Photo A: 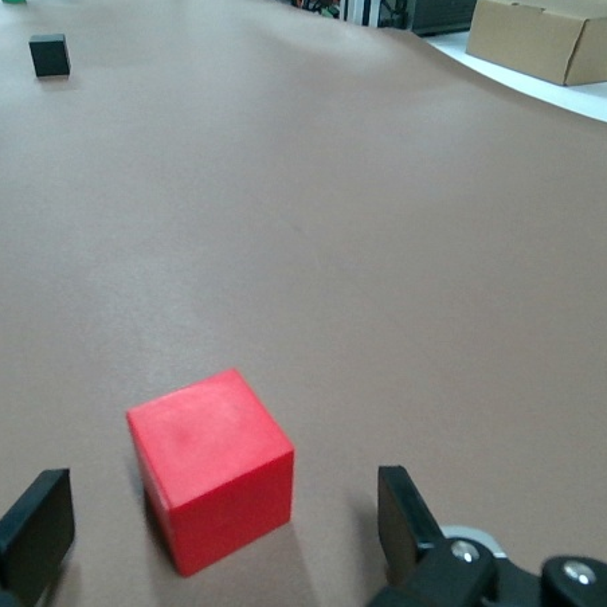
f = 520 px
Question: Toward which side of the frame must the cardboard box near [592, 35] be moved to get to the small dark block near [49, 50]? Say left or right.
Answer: left

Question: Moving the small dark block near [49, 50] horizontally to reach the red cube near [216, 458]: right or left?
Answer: right

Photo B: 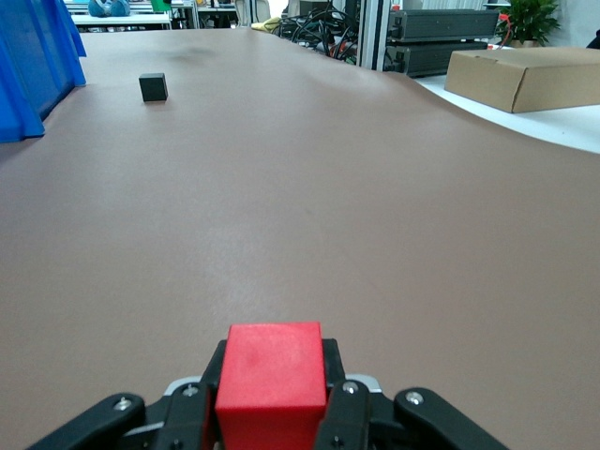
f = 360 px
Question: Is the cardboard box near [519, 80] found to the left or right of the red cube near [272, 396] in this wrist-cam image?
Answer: right

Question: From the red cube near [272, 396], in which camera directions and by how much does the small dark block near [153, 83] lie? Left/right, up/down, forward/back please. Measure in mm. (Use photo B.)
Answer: 219 left / 270 up / 444 forward

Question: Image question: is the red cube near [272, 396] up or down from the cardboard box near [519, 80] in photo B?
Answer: down

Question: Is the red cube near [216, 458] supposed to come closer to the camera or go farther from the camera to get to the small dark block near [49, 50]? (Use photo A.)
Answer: farther

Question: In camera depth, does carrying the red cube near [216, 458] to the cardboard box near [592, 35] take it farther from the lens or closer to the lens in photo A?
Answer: farther

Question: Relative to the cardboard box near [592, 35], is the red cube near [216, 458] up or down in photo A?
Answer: down

